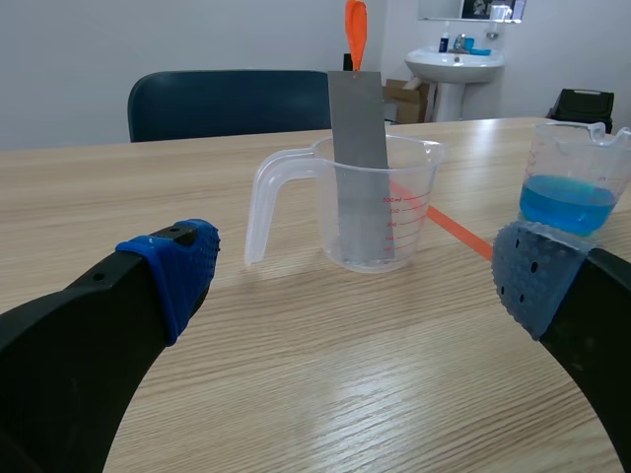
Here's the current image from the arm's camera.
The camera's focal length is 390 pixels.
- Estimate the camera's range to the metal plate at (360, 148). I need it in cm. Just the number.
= 30.6
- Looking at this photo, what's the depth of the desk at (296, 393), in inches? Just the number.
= 7.8
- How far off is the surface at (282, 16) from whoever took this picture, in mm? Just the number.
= 1498
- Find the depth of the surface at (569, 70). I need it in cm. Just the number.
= 228.3
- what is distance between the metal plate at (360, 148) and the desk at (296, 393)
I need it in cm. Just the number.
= 19.2
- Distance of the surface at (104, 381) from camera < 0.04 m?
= No
